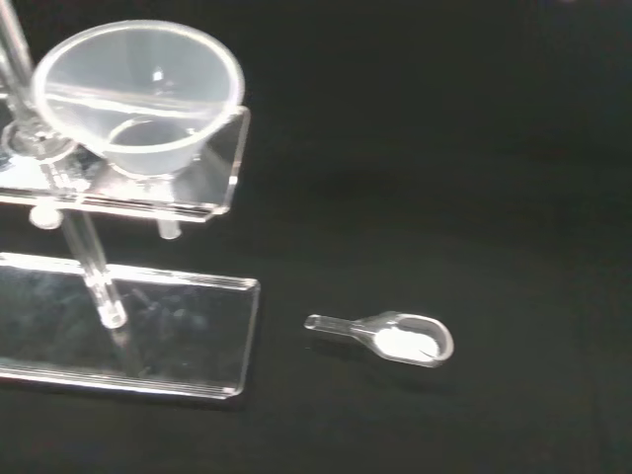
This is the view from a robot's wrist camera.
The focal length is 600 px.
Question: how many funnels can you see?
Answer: one

Question: How do pixel (493, 182) and pixel (572, 83) compare, which is closer to the camera? Use a full sentence.
Answer: Between pixel (493, 182) and pixel (572, 83), the lens is nearest to pixel (493, 182).

Question: Next, the distance between pixel (325, 396) and the funnel at pixel (138, 94). Use a full sentence.
Answer: The straight-line distance between pixel (325, 396) and the funnel at pixel (138, 94) is 235 millimeters.

Question: Say which is nearer to the lens: the funnel at pixel (138, 94) or pixel (348, 63). Use a full sentence.
Answer: Between the funnel at pixel (138, 94) and pixel (348, 63), the lens is nearest to the funnel at pixel (138, 94).

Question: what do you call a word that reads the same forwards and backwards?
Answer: it's called a palindrome.

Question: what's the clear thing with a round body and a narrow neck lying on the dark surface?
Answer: it looks like a small flask lying on its side.

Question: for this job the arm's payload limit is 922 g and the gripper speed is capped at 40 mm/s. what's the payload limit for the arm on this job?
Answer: the payload limit is 922 g.

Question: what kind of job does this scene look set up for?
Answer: handling lab glassware

Question: How far off is pixel (400, 387) from whoever took this picture? Use a full sentence.
Answer: Pixel (400, 387) is at a depth of 426 millimeters.

